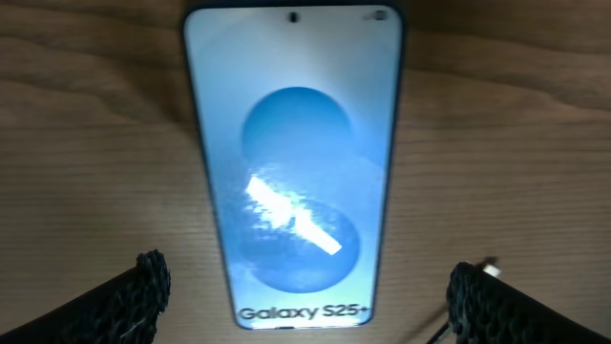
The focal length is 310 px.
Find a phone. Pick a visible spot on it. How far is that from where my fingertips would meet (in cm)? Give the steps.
Where the fingertips would meet: at (304, 282), depth ≈ 9.5 cm
Phone: at (296, 65), depth ≈ 10.7 cm
Ahead = object depth - fingertip depth = 10.7 - 9.5 = 1.2 cm
Right of the fingertips ≈ -0.3 cm
Down from the fingertips ≈ -7.1 cm
Total distance = √(ahead² + right² + down²) = √(1.2² + (-0.3)² + (-7.1)²) = 7.2 cm
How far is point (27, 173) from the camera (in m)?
0.129
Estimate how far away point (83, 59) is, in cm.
11.0
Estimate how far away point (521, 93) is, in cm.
12.4
